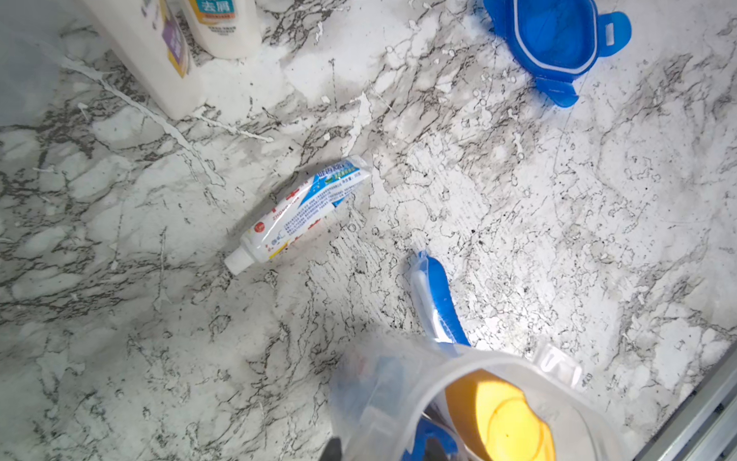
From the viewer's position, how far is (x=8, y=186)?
0.602 feet

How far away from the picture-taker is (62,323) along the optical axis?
179 millimetres

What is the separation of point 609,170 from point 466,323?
0.552 ft

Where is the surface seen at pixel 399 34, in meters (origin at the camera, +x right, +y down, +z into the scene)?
(0.022, -0.125, 0.246)

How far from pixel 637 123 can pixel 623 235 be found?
0.091 m

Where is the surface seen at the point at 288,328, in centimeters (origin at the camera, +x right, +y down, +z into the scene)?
(-4.7, 5.6, 20.2)

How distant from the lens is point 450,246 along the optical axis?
0.232m

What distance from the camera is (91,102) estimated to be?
198 millimetres

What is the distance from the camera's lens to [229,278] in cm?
19.9

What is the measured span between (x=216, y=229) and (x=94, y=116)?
8.5 centimetres

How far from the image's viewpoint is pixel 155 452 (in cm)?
17.8

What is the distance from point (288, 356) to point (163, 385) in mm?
67

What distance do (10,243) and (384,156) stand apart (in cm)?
20.7

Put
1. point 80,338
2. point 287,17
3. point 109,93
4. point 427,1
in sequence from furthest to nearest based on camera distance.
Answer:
point 427,1 > point 287,17 > point 109,93 > point 80,338

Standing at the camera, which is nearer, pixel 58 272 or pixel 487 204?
pixel 58 272

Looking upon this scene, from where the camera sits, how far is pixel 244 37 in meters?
0.203

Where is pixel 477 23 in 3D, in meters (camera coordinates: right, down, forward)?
(0.081, -0.141, 0.262)

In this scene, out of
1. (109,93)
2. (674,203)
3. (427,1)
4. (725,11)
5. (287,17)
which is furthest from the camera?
(725,11)

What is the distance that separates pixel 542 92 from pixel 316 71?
169 millimetres

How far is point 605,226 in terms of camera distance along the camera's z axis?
262 millimetres

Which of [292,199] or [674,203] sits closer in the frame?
[292,199]

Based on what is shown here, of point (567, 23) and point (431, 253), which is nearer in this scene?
point (431, 253)

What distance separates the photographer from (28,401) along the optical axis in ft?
0.558
